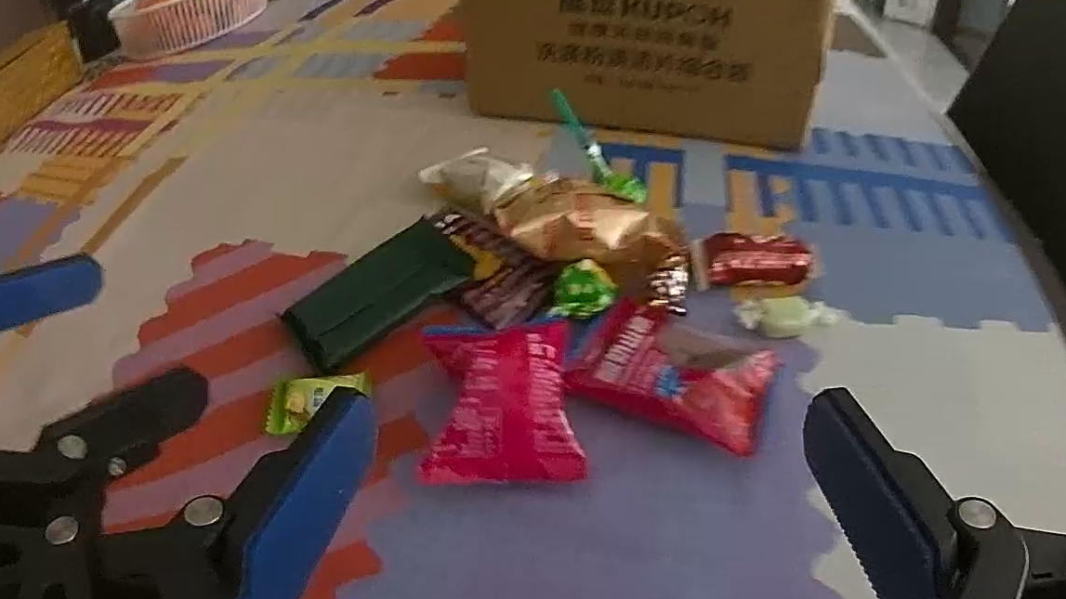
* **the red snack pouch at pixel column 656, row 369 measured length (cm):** 7.4
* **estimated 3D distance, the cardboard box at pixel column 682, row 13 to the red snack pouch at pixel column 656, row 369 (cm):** 20.9
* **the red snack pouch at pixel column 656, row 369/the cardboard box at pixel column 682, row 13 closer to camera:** red snack pouch
